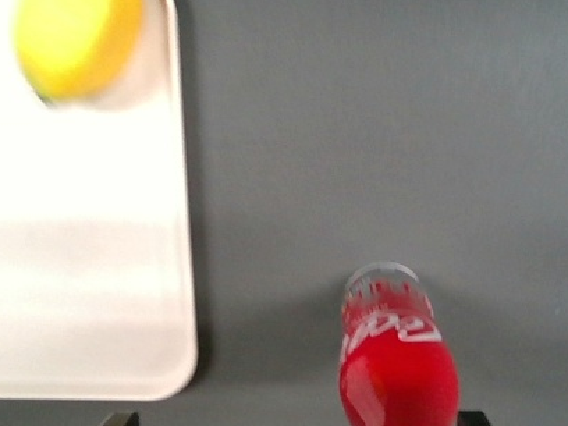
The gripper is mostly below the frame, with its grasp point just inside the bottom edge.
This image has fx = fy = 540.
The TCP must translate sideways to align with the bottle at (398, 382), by thirty-six millimetres to the right.
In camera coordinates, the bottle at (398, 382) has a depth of one hundred ninety-six millimetres.
